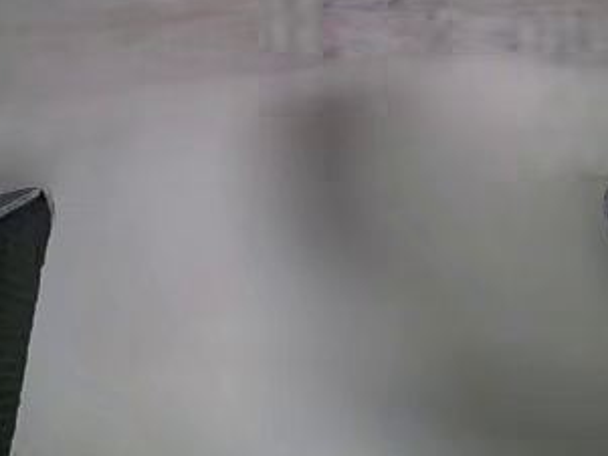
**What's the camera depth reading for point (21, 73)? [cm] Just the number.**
18.4

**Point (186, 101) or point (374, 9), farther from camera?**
point (186, 101)

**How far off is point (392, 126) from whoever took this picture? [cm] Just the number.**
11.7

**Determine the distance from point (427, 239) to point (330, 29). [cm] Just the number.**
3.7

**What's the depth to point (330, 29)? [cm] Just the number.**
12.4

